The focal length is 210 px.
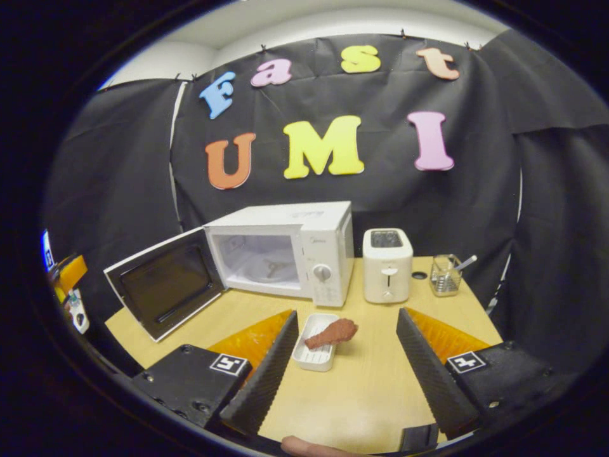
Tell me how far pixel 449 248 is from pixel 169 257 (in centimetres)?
105.0

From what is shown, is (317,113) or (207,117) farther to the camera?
(207,117)

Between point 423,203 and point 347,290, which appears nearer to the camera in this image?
point 347,290

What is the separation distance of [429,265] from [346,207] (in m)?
0.41

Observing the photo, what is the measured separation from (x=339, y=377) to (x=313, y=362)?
63 mm

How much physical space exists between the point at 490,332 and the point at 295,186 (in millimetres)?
941

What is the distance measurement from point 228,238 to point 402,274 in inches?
22.77

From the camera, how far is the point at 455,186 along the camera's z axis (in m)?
0.67

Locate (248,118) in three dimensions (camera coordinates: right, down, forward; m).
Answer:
(-0.316, -0.633, 0.884)

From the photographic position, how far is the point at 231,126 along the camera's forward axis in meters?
0.92

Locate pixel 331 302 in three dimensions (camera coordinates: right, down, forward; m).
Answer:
(0.064, 0.218, 0.497)

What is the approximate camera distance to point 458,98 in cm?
53.0

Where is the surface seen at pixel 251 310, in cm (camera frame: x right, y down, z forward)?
(-16.3, 26.5, 54.1)

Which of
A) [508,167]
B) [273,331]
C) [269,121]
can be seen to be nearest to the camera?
[273,331]

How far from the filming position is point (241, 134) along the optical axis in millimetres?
919

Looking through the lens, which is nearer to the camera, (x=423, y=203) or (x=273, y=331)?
(x=273, y=331)

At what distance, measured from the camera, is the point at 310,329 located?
417 millimetres

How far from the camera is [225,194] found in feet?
3.40

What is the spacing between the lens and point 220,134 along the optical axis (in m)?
0.95

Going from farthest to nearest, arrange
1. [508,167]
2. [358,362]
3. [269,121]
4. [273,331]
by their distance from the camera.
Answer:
[269,121] > [508,167] > [358,362] > [273,331]

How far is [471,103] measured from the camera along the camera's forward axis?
0.51 m

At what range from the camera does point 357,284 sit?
614mm

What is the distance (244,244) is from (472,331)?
83.5cm
